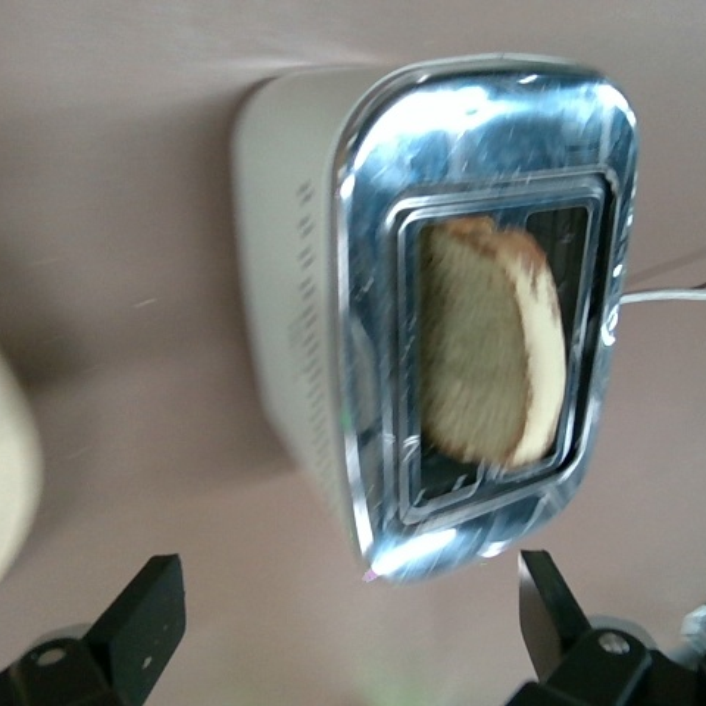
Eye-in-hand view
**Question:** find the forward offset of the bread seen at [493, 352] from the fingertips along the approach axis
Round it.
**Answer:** The bread seen at [493, 352]: 6 centimeters.

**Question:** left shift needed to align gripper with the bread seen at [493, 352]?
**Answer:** nope

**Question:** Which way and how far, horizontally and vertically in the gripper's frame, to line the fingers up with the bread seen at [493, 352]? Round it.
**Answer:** The gripper should go 5 centimeters to the right and 5 centimeters up.

